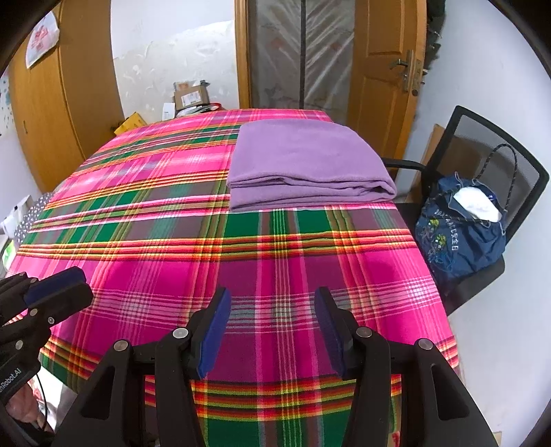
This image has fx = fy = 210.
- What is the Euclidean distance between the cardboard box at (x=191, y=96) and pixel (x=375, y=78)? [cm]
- Looks like 109.6 centimeters.
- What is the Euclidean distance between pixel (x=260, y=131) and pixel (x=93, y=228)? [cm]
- Looks like 30.3 centimeters.
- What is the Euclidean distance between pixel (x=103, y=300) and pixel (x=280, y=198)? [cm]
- Looks like 23.3 centimeters.
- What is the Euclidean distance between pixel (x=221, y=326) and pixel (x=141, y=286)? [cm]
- Looks like 13.7 centimeters.
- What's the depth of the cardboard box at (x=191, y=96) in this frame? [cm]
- The depth is 106.5 centimeters.
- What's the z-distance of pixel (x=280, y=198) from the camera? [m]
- Its depth is about 0.244 meters.
